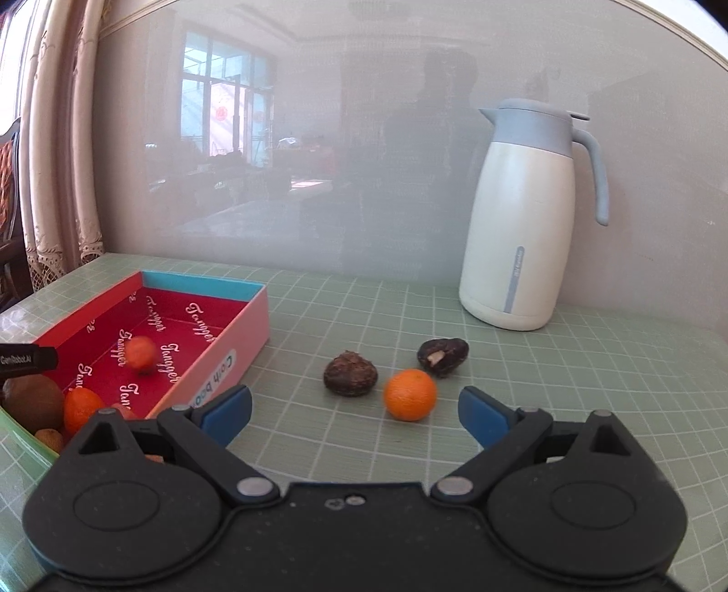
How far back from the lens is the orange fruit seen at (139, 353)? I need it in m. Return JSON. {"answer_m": 0.243}
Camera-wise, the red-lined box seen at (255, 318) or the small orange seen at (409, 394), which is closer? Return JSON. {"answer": "small orange"}
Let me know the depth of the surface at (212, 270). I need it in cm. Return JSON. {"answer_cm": 46.5}
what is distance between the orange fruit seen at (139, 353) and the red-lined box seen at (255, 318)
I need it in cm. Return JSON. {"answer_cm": 10.8}
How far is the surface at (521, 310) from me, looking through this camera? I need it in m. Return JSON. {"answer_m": 0.337}
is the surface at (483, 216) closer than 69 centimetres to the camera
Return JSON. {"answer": true}
